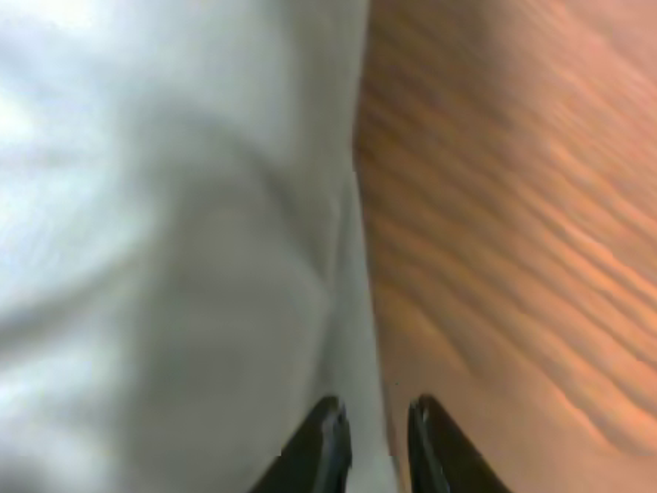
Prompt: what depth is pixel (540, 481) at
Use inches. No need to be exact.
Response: The depth is 8 in.

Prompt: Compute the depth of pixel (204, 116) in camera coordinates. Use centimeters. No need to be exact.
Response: It's roughly 16 cm from the lens.

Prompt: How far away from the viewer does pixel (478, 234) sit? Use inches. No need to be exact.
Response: Looks like 7 in.

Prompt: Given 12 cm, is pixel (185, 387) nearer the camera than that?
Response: no

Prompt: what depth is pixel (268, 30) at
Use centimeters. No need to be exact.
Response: The depth is 16 cm.

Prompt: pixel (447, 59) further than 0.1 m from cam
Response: yes

